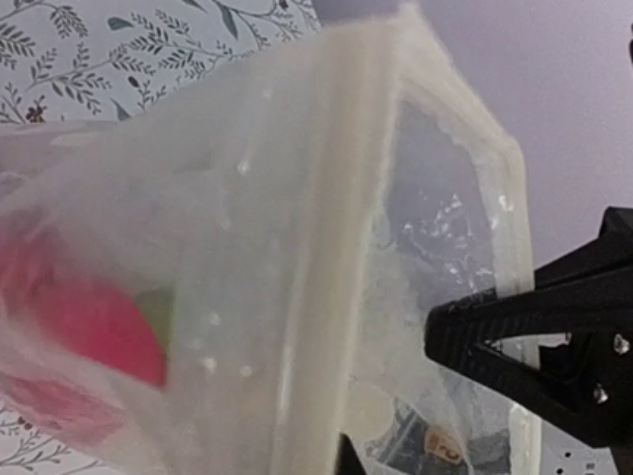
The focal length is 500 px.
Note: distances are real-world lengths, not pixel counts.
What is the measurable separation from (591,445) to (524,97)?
1.469 ft

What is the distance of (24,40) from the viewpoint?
266 mm

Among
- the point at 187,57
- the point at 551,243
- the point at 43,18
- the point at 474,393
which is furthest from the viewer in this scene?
the point at 551,243

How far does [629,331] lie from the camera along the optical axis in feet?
0.42

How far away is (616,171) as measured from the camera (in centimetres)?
48.2

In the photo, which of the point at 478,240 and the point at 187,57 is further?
the point at 187,57

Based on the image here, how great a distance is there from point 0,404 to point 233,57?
1.099 ft

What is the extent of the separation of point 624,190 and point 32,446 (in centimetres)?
58.7

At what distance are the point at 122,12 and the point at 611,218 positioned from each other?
34.8cm

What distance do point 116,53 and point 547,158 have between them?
454 millimetres

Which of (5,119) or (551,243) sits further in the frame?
(551,243)

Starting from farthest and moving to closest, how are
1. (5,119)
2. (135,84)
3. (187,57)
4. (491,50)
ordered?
(491,50) > (187,57) > (135,84) > (5,119)

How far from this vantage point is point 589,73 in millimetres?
460

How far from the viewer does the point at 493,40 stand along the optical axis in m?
0.50

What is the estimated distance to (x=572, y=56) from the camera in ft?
1.52

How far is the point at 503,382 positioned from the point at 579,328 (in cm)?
3.4

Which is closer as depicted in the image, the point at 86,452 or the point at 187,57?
the point at 86,452

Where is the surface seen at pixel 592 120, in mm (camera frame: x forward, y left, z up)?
(476, -302, 122)

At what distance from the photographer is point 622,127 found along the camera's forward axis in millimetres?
462

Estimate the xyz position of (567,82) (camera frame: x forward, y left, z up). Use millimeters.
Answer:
(477, -275, 164)

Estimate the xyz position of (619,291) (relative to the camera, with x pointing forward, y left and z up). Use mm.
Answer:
(131, -91, -18)

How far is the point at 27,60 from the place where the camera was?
0.27m

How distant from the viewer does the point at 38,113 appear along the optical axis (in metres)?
0.27
